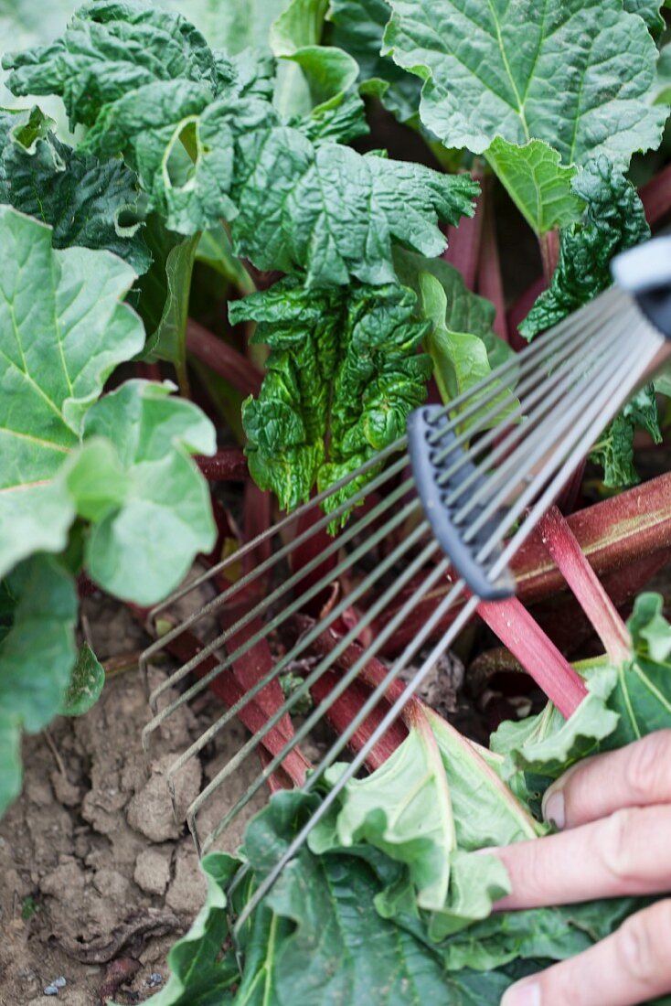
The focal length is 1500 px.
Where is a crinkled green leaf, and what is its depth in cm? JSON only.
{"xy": [340, 208], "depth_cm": 78.9}
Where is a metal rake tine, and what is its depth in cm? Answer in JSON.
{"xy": [400, 702], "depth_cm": 72.2}
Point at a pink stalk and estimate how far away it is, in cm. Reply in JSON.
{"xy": [584, 585], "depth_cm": 84.9}
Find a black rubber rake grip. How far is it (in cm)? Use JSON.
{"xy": [446, 514], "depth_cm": 69.0}
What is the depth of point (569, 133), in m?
0.902
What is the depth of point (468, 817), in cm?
79.4
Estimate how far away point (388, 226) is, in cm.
80.0
